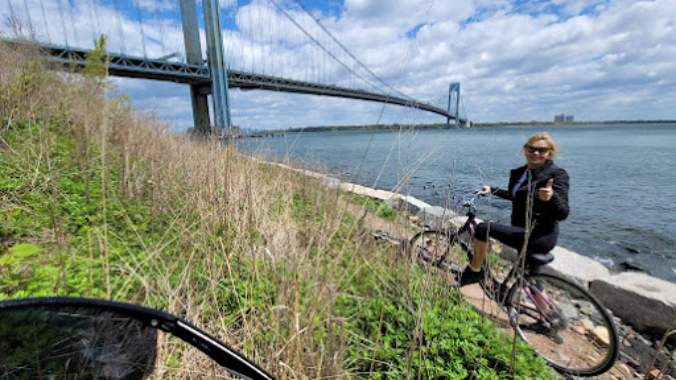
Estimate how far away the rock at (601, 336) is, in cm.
244.1
